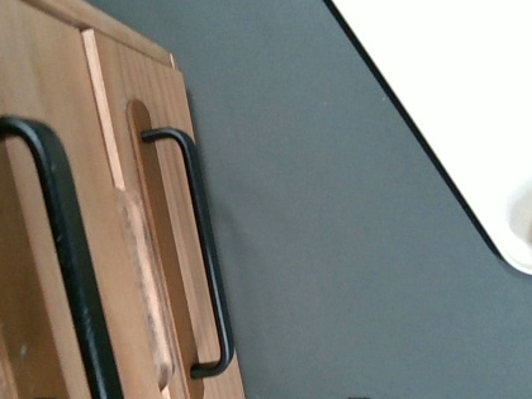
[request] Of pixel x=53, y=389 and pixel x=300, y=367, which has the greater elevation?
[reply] Pixel x=53, y=389.
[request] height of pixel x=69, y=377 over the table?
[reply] Approximately 263 mm.
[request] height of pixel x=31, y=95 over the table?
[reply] Approximately 233 mm.
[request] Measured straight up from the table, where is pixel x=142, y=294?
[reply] Approximately 166 mm.
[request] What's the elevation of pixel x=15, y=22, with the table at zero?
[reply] Approximately 231 mm.
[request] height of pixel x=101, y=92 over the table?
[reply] Approximately 171 mm.
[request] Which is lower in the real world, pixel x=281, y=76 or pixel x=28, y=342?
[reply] Pixel x=281, y=76.
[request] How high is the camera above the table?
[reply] Approximately 430 mm.
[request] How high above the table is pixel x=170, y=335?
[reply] Approximately 150 mm.
